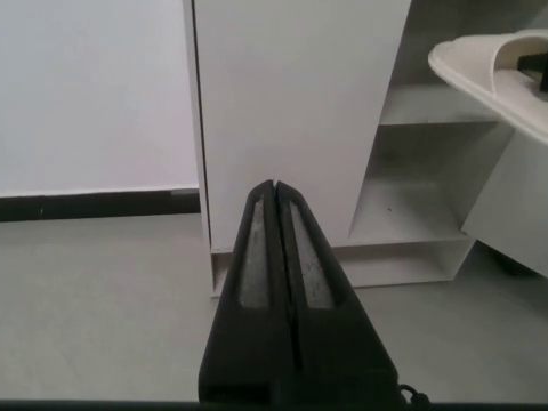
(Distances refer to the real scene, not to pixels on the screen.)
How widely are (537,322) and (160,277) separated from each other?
33.17 inches

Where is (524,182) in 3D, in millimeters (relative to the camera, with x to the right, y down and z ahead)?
(422, -39, 661)

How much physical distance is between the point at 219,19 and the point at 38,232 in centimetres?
75.0

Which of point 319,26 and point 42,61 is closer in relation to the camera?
point 319,26

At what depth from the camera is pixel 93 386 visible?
64.4 cm

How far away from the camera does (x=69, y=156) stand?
0.834m

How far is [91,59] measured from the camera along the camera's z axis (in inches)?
28.30

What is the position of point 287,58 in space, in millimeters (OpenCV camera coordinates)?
(15, -194, 496)

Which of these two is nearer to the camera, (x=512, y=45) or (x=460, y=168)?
(x=512, y=45)

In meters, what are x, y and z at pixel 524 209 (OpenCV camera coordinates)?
(0.432, 0.007, 0.676)

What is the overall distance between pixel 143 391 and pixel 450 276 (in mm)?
718

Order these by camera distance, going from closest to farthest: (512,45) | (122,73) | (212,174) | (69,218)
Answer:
(512,45)
(212,174)
(122,73)
(69,218)

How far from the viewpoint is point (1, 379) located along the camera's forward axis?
0.634 metres

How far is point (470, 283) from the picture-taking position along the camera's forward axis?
2.997ft

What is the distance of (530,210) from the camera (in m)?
0.669

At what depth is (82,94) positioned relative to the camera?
0.756m

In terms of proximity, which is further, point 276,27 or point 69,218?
point 69,218

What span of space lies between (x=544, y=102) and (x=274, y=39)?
30.4 cm

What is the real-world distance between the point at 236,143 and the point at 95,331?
1.620ft

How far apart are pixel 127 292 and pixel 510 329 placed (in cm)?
83.9

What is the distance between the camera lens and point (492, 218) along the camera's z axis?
73.7 cm

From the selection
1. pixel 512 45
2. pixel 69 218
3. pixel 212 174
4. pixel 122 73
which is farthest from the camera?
pixel 69 218

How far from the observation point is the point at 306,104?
544mm
